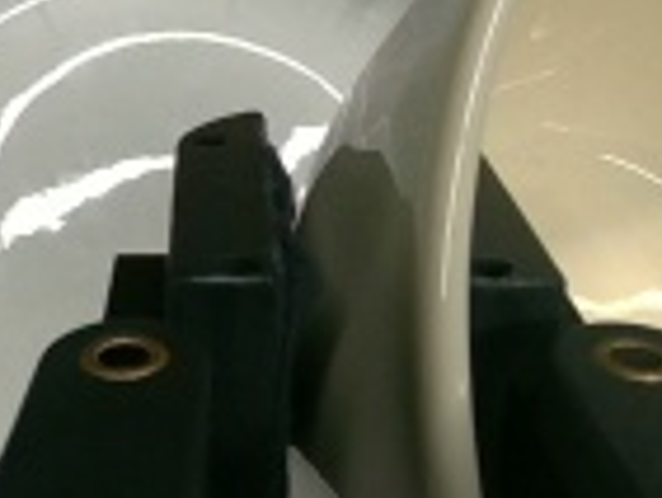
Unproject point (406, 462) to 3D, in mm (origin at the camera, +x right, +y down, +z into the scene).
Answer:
(6, 16, 79)

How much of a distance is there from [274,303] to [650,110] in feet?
0.337

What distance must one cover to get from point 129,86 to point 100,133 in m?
0.013

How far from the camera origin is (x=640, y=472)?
2.61 inches

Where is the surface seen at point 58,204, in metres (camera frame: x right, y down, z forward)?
(-0.059, -0.010, 0.217)

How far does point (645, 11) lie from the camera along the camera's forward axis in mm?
154

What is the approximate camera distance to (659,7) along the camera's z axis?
15.4cm

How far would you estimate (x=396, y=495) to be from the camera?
0.081m

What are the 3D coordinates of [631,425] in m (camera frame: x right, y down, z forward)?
(0.020, 0.012, 0.071)

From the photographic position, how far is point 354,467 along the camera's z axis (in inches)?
3.45

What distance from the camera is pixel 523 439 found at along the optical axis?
0.268ft

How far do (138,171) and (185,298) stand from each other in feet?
0.488

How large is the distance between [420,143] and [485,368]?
0.75 inches

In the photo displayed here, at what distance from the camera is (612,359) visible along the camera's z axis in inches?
3.13

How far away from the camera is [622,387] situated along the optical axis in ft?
0.247

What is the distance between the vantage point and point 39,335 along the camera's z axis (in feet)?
0.677
